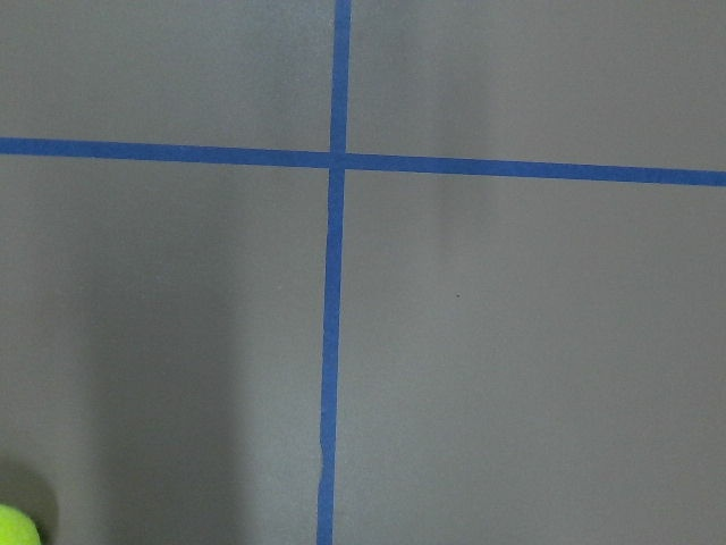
- Is the spot at pixel (248,69) at less than 13 centimetres from the camera? Format: JSON
- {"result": false}
- Tell me the distance from the camera to the spot at pixel (273,210). [centimeters] Format: JSON
- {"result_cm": 33.0}
- What's the distance from my viewpoint to the spot at pixel (487,42)? [centimeters] Format: JSON
- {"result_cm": 33.7}
- How much distance separates the camera from the spot at pixel (98,386)? [centimeters] Format: JSON
- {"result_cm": 32.5}
- Find out if the spot at pixel (639,411) is farther than 20 centimetres from the camera
Format: JSON
- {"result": true}
- Give me the range from the camera to the spot at pixel (522,116). [centimeters] Format: JSON
- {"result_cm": 34.1}
- Tell me the distance from the camera to the spot at pixel (574,508). [centimeters] Format: JSON
- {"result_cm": 35.4}
